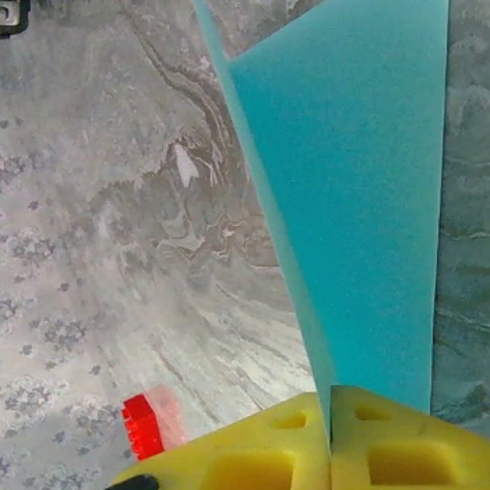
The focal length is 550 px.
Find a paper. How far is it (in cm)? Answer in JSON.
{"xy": [338, 98], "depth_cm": 12.3}
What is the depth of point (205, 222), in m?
0.227
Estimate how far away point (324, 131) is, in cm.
13.0
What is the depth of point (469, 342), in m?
0.116
